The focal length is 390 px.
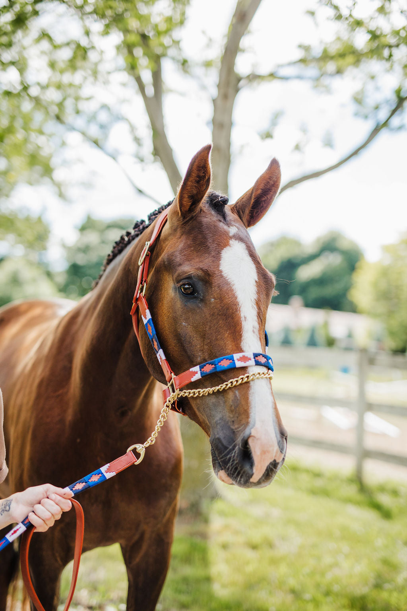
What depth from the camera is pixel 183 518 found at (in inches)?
182

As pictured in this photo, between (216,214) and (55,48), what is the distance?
14.4 ft

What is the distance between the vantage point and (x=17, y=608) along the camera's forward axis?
2.31 metres

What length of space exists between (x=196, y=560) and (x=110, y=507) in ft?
8.09

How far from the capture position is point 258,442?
3.75ft

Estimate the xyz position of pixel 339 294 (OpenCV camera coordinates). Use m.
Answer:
(16.40, -1.27, 47.53)

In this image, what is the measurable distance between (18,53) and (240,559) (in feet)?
20.4

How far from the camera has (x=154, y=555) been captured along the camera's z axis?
6.73ft

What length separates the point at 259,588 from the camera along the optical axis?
11.2 ft

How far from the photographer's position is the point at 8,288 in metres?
17.2

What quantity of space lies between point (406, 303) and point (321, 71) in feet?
66.7

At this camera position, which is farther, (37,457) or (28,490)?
(37,457)

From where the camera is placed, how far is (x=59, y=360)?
6.92 ft

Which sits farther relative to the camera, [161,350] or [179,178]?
[179,178]

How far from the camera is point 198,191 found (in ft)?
4.98

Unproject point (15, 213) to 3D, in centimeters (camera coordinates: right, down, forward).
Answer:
(-639, -314, 1339)

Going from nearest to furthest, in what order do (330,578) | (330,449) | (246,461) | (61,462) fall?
1. (246,461)
2. (61,462)
3. (330,578)
4. (330,449)

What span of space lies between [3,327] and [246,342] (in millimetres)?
3299

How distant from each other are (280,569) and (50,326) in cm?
303

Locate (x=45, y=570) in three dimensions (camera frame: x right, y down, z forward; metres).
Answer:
(-0.76, 1.28, 1.90)

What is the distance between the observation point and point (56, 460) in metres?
1.87

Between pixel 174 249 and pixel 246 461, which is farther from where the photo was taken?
pixel 174 249

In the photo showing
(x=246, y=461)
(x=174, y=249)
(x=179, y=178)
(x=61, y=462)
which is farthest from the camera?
(x=179, y=178)
